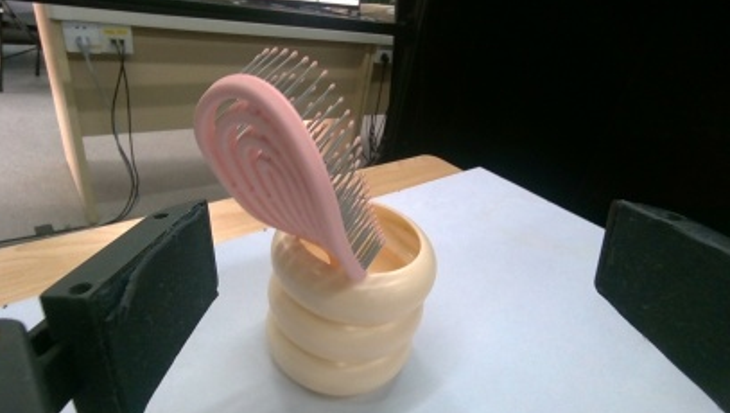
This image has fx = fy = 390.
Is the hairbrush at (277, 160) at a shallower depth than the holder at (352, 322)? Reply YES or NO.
YES
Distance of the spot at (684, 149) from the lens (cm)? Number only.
99.4
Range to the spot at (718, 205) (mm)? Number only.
975
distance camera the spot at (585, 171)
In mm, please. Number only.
1161
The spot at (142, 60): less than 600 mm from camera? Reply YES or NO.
NO
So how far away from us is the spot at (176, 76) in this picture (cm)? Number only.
136.9
